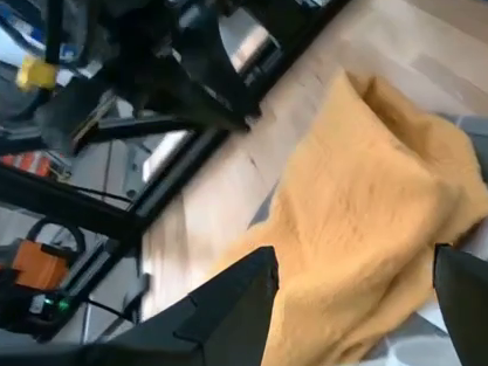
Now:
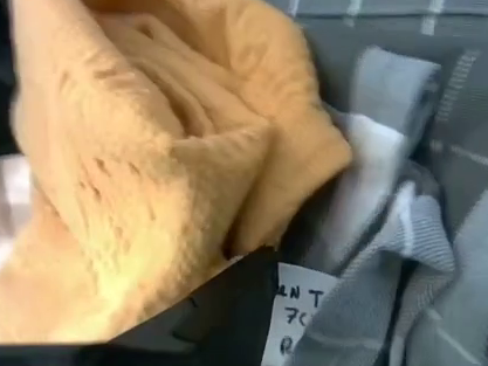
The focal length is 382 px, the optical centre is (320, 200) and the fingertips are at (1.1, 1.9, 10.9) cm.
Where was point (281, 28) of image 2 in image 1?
[463, 137]
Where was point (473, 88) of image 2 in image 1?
out of view
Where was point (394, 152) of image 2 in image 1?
out of view
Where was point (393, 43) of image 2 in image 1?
out of view
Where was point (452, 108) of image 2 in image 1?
out of view
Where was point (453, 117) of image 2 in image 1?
out of view
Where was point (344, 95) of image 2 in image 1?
out of view
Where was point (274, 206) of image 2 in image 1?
[458, 224]
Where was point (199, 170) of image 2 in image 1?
[443, 194]
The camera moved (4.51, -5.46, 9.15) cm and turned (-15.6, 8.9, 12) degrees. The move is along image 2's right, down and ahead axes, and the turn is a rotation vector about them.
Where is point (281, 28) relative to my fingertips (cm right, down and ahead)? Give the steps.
Match in image 1: (463, 137)
Lens distortion: small
Corrected for the turn = (463, 137) rotated by (15.6, -8.9, -12) degrees = (381, 3)
Shift in x = 381 − 281 = 100 px
Pixels from centre = 381 − 320 = 61 px
Depth = (focal length × move right − pixels from centre × move ahead) ÷ shift = (382 × 4.51 − 61 × 9.15) ÷ 100 = (1722.82 − 558.15) ÷ 100 = 1164.67 ÷ 100 = 11.6 cm
Right of the camera = (x − centre x) × depth ÷ focal length = (281 − 320) × 11.6 ÷ 382 = -1.2 cm
Down from the camera = (y − centre y) × depth ÷ focal length = (28 − 200) × 11.6 ÷ 382 = -5.2 cm
Offset = (right, down, depth) − fingertips = (-1.2, -5.2, 11.6) − (1.1, 1.9, 10.9) = (-2.3, -7.1, 0.7) cm
Between the fingers? no
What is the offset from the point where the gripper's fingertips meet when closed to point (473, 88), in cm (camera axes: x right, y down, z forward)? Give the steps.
Match in image 1: out of view, so can't triangulate
Estimated depth ≈ 10.1 cm
Right of the camera = (x − centre x) × depth ÷ focal length = (473 − 320) × 10.1 ÷ 382 = 4.0 cm
Down from the camera = (y − centre y) × depth ÷ focal length = (88 − 200) × 10.1 ÷ 382 = -3.0 cm
Offset = (right, down, depth) − fingertips = (4.0, -3.0, 10.1) − (1.1, 1.9, 10.9) = (2.9, -4.9, -0.8) cm
Between the fingers? no
